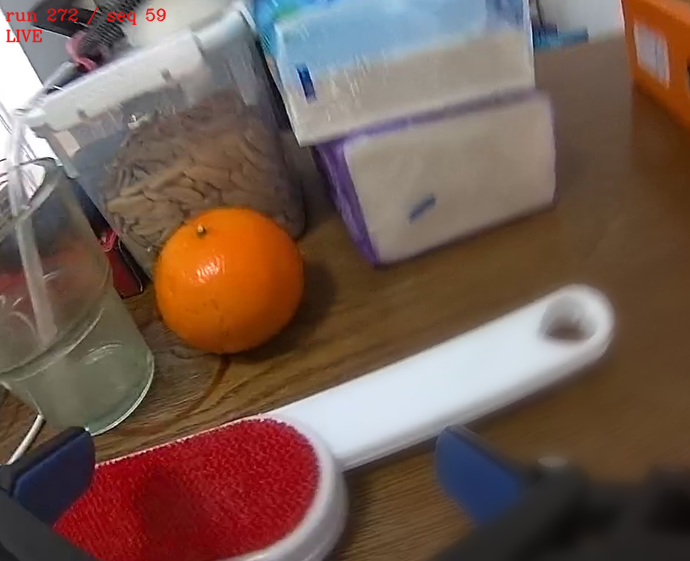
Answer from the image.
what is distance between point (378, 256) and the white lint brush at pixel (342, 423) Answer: about 9.7 centimeters
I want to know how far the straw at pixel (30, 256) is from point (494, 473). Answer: about 16.9 centimeters
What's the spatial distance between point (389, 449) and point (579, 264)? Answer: about 12.1 centimeters
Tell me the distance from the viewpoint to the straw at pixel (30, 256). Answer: about 17.5 centimeters
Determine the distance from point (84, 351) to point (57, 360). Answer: about 1.3 centimeters
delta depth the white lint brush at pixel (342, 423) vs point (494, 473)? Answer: about 6.2 centimeters
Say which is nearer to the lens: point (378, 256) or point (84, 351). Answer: point (84, 351)
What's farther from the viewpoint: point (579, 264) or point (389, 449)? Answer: point (579, 264)
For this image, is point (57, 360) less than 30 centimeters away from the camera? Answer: yes
